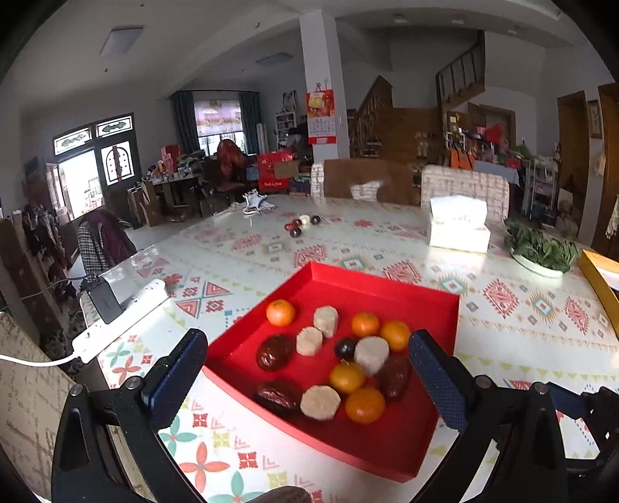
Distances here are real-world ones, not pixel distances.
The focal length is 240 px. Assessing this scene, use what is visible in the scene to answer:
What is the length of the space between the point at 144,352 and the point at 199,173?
3576 mm

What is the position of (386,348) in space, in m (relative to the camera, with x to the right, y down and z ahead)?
(0.078, 0.087, 0.217)

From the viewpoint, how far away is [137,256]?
58.0 centimetres

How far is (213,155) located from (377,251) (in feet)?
12.723

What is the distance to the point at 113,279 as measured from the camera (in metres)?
0.466

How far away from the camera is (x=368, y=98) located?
3319 millimetres

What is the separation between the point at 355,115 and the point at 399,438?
395.1cm

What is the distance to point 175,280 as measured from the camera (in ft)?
1.428

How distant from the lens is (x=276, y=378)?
9.07 inches

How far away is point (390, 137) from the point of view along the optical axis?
11.306ft

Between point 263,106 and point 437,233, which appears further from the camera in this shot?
point 263,106

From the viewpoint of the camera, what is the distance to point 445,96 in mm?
3246

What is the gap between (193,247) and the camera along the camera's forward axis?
0.583m

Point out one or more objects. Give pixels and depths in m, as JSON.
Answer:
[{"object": "red tray", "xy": [386, 286], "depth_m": 0.322}, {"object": "white power strip", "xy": [123, 317], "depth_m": 0.300}]

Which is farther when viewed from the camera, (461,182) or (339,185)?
(339,185)

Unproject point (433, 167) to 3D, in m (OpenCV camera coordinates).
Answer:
(0.518, -0.387, 0.837)

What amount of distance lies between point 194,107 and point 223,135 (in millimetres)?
1171

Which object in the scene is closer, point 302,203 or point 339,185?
point 302,203
